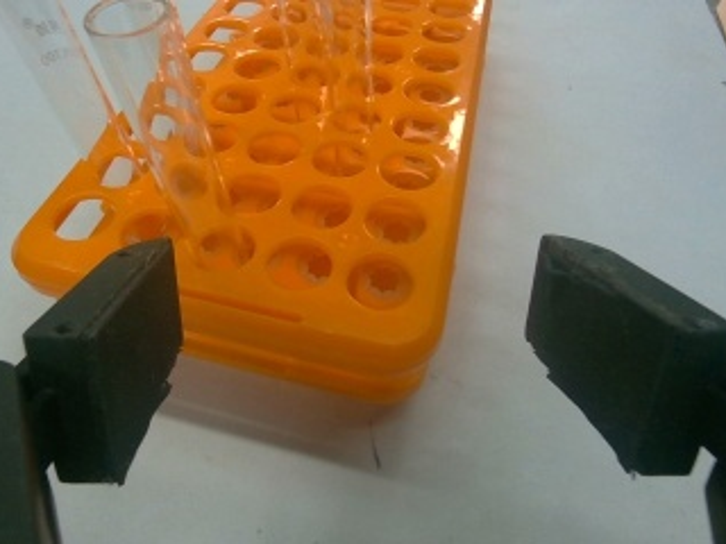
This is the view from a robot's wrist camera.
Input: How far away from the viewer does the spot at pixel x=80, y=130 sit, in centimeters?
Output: Approx. 14.2cm.
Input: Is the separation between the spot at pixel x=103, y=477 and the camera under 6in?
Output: Yes.
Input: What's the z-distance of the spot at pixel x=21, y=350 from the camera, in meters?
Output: Approx. 0.164m.
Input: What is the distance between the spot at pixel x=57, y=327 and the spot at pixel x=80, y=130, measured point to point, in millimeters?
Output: Approx. 101mm.
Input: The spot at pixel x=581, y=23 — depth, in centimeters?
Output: Approx. 31.9cm.
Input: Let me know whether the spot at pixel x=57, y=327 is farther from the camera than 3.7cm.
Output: Yes.
